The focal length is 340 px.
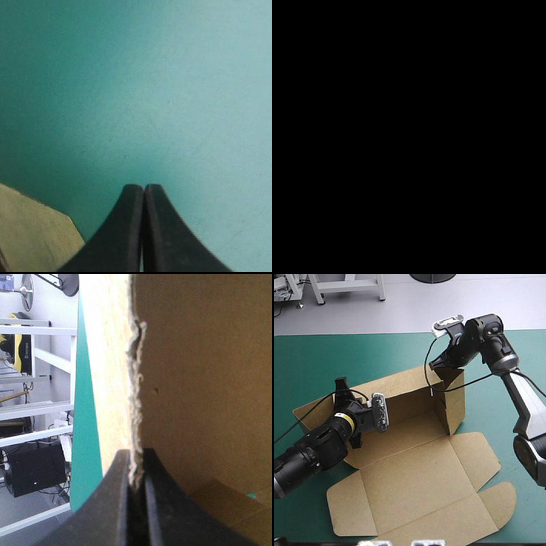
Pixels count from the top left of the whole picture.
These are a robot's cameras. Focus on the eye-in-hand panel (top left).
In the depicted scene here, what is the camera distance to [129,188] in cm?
11.4

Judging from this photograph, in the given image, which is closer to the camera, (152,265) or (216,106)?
(152,265)

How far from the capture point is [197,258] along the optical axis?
0.252 feet

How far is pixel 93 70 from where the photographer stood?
0.291 meters

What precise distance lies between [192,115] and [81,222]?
125 millimetres

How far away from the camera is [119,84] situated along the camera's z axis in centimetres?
28.9

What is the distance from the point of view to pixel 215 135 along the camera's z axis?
28.3cm

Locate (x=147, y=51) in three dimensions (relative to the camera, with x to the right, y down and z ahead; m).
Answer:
(0.010, -0.072, 0.291)

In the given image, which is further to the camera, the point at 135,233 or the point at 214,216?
the point at 214,216

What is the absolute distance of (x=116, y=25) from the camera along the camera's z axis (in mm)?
294

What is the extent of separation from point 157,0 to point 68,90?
0.109 m

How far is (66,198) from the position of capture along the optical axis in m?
0.282

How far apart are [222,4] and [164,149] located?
134 mm

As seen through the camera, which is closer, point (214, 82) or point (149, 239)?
point (149, 239)

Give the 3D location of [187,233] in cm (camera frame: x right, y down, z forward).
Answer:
(1.3, 2.5, 8.8)

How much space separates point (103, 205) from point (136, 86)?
102 mm

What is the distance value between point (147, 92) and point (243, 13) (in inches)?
4.23

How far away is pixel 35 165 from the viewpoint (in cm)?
28.5

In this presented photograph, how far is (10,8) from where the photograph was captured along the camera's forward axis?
0.972 ft

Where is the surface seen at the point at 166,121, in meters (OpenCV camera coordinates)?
(0.026, -0.012, 0.286)

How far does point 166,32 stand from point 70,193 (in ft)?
0.514
